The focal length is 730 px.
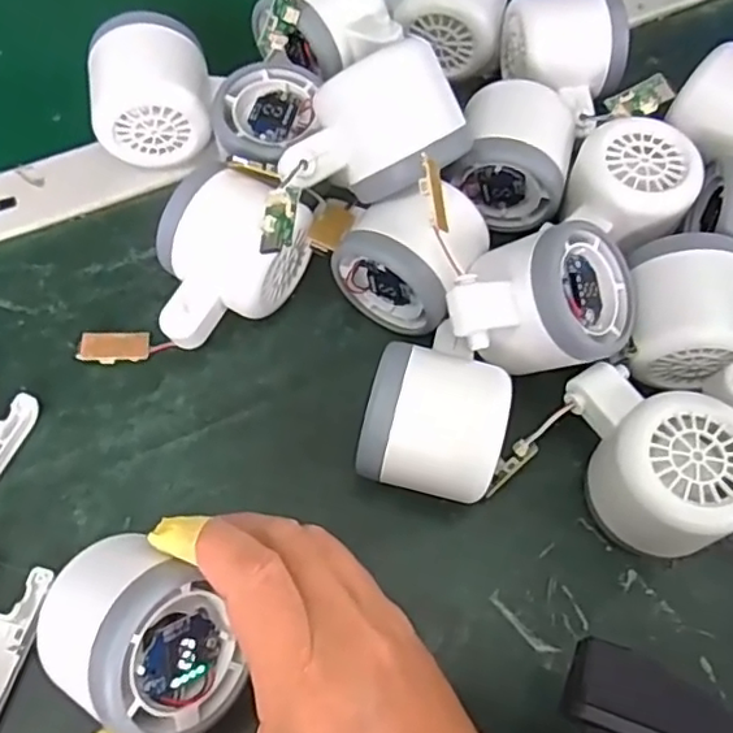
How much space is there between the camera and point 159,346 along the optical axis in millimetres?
351

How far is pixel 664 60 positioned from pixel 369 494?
0.320 meters

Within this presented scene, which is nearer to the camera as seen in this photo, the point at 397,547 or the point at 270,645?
the point at 270,645

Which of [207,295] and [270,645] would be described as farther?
[207,295]

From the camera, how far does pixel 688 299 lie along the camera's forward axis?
30.6 centimetres

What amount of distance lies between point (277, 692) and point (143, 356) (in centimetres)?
18.8

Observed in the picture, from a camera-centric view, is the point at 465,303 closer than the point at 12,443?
Yes

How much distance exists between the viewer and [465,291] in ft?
0.949

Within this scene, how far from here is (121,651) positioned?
21.7 centimetres

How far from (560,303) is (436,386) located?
60mm

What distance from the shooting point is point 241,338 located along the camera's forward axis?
0.355 metres

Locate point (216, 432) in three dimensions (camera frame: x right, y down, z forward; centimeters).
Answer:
(-6.9, 3.0, 33.5)

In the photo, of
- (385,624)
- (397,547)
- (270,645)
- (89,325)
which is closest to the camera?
(270,645)

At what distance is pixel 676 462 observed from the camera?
0.279 meters

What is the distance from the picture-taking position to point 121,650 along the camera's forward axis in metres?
0.217

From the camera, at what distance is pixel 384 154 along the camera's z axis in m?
0.314

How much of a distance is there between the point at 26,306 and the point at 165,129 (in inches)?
4.41

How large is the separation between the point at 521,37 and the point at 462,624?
0.298m

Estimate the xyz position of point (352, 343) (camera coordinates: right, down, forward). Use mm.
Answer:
(-7, -11, 355)

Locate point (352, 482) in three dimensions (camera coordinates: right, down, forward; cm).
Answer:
(-0.6, 5.3, 33.1)

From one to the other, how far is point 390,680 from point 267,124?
25.2cm

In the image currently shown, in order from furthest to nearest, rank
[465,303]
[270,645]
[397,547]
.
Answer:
[397,547] → [465,303] → [270,645]

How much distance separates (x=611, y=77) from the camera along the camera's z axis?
385 mm
